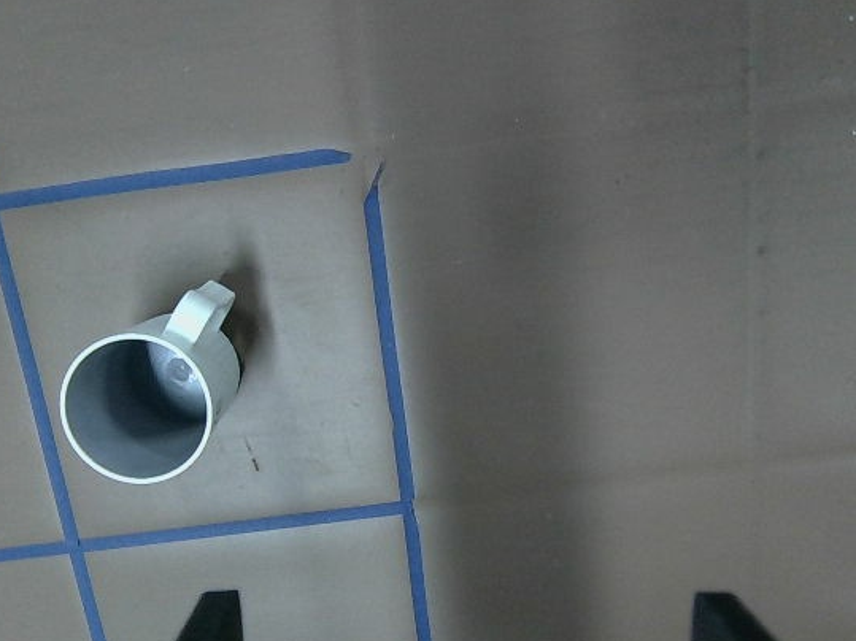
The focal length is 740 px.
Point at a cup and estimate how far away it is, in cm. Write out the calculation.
Pixel: (148, 391)
Opposite edges: (70, 443), (235, 354)
Apparent size = √((235 - 70)² + (443 - 354)²) = 187 px
Physical size ≈ 11.3 cm
Depth = focal length · physical size / apparent size = 740 · 11.3 / 187 = 44.7 cm
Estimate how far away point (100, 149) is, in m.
0.451
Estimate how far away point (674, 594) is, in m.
0.529
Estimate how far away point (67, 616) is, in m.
0.529
